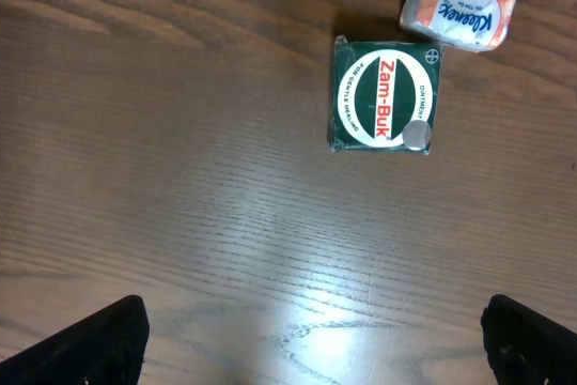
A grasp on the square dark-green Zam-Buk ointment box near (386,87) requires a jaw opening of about 60 mm.
